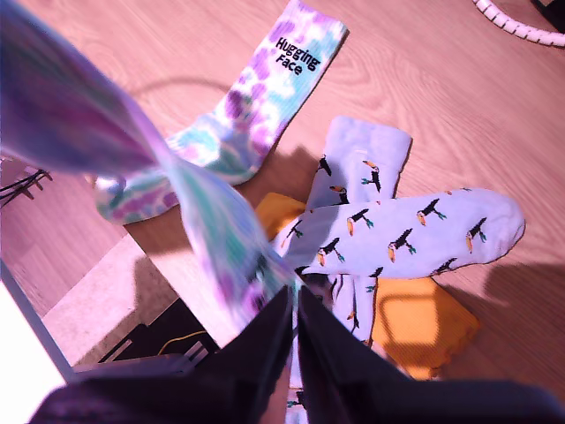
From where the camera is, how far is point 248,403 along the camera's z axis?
6.5cm

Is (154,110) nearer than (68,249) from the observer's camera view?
Yes

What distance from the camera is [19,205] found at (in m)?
1.352

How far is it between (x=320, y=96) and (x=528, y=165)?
0.204 metres

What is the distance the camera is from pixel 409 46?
1.322 feet

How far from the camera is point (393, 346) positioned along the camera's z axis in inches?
13.66

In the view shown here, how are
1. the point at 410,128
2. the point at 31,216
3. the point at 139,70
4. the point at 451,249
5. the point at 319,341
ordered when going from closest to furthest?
the point at 319,341 < the point at 451,249 < the point at 410,128 < the point at 139,70 < the point at 31,216

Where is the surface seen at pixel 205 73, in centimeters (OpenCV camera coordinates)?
(-9.1, -15.4, 43.8)

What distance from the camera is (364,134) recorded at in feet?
1.260

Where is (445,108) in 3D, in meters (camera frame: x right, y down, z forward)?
(0.151, -0.102, 0.385)

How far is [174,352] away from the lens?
1087mm

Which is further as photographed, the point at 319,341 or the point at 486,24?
the point at 486,24

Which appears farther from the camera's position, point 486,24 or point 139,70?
point 139,70

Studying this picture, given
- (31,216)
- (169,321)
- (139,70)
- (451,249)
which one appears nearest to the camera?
(451,249)

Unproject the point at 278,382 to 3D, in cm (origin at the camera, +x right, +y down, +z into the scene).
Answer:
(-0.2, 4.0, 9.6)

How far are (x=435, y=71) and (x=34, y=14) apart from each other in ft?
1.592

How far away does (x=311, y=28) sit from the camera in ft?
1.349

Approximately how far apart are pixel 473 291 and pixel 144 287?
106.5 centimetres

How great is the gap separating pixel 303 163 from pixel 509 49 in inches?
8.88

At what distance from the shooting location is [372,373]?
79 millimetres

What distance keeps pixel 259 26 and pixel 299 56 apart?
0.067m

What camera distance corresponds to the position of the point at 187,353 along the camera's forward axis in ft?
3.366
